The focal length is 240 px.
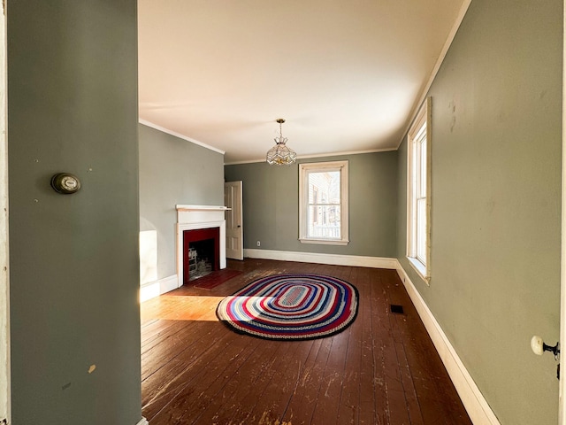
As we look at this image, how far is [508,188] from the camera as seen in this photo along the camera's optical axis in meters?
1.04

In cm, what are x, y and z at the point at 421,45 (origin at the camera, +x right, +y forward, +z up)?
(106, 181, 127)

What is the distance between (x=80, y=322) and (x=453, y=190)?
90.1 inches

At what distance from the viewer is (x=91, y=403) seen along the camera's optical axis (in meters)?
1.03

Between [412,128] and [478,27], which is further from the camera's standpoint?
[412,128]

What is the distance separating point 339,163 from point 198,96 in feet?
11.1

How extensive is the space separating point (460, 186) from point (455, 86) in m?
0.72

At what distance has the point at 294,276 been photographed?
170 inches

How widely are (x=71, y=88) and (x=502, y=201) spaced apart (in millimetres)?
1927

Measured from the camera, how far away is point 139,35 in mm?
1695

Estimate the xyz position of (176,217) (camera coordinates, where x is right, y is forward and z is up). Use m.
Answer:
(-1.73, 3.85, -0.08)

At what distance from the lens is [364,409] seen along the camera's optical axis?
4.80 ft

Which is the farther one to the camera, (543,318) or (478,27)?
(478,27)

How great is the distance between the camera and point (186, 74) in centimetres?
220

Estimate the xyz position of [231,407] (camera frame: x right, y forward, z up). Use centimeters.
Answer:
(-32, 148, -121)

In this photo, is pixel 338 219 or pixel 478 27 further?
pixel 338 219

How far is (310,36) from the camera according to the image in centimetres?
171

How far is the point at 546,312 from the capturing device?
32.6 inches

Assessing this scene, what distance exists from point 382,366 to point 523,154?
5.63ft

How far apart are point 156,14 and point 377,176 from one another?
4.47m

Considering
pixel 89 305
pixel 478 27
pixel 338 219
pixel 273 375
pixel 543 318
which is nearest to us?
pixel 543 318

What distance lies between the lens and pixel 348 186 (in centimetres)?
518

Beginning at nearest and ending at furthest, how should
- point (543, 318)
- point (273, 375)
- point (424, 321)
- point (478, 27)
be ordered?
1. point (543, 318)
2. point (478, 27)
3. point (273, 375)
4. point (424, 321)
